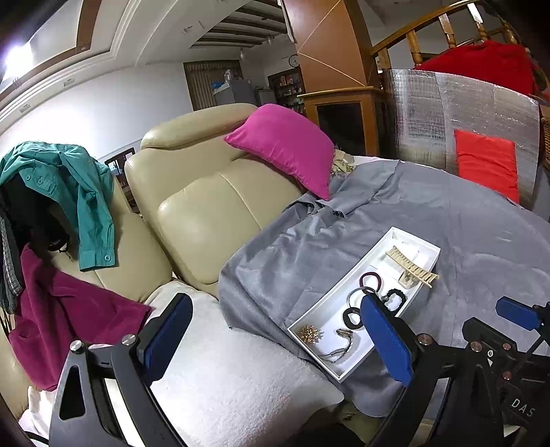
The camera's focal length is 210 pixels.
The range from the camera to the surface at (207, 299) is 0.515m.
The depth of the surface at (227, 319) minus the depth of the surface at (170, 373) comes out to 0.128m.
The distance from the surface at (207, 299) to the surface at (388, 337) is 0.508m.
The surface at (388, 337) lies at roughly 0.076m from the camera.
